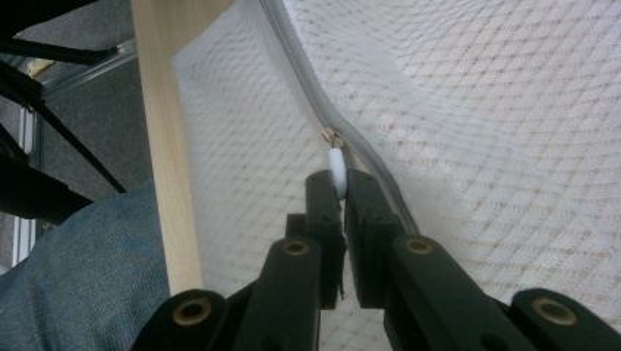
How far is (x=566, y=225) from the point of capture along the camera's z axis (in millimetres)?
127

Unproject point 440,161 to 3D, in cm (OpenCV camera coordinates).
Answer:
(5.2, -0.5, 12.6)

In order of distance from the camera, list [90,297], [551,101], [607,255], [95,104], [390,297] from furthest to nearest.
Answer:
[95,104] > [90,297] > [551,101] > [607,255] > [390,297]

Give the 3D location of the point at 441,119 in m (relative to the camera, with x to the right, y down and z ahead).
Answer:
(0.063, -0.027, 0.151)

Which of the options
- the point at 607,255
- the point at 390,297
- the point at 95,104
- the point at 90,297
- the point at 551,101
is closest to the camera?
the point at 390,297

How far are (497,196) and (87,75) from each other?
1.354 m

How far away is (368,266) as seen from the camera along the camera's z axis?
0.077 metres

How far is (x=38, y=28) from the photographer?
1270 mm

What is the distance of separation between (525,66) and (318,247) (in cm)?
14.9

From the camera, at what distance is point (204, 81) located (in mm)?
195

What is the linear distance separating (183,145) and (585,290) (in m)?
0.201

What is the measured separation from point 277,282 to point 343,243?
0.077ft

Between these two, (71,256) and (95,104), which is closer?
(71,256)

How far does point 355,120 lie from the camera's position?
138mm

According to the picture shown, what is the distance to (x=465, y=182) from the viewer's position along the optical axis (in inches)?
4.77

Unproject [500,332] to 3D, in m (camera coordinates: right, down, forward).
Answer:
(0.029, 0.024, 0.048)

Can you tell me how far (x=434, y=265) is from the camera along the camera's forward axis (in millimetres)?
63

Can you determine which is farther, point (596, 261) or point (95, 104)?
point (95, 104)

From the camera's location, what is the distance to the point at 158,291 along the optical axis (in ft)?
0.667

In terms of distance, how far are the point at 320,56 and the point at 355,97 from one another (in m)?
0.032

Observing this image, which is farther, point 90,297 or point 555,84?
point 90,297

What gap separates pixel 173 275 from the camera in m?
0.161

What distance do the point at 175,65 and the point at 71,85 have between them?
1.202 m
